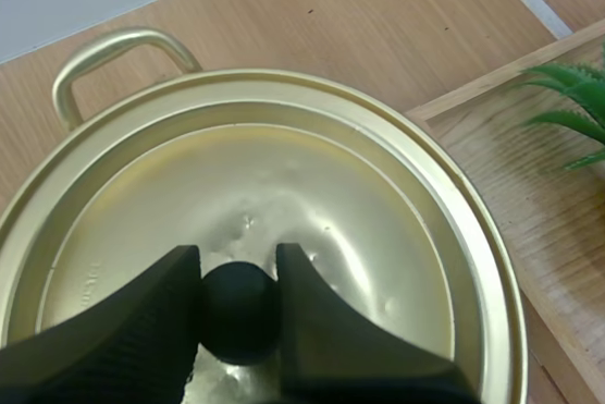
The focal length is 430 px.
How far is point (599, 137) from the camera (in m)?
0.19
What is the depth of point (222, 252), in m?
0.14
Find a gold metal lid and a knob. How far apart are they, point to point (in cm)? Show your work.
Gold metal lid: pixel (292, 174), depth ≈ 14.8 cm
Knob: pixel (239, 321), depth ≈ 11.3 cm
Gap in the image plane ≈ 4.2 cm
Depth gap = 14.8 − 11.3 = 3.5 cm
Distance = √(gap in the image plane² + depth gap²) = √(4.2² + 3.5²) = 5.5 cm
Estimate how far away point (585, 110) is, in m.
0.19
